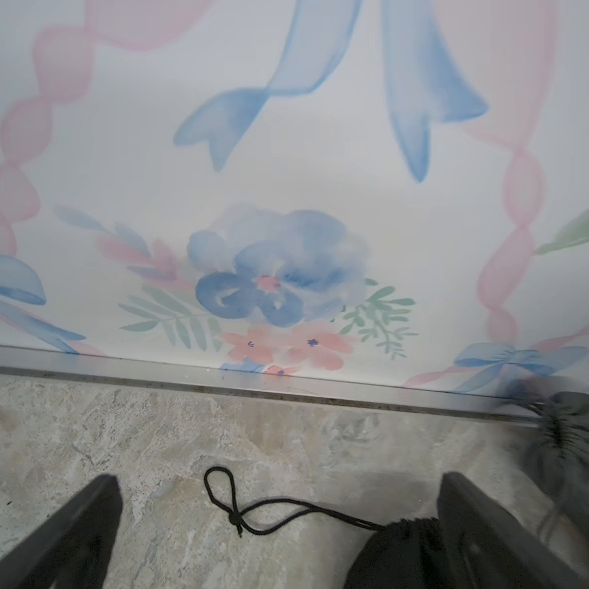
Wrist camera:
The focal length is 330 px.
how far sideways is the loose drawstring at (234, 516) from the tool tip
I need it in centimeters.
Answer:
4.1 centimeters to the left
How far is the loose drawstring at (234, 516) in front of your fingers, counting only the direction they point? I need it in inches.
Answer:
4.8 inches
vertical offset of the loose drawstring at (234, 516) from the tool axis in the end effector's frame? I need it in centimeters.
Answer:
20.9 centimeters down
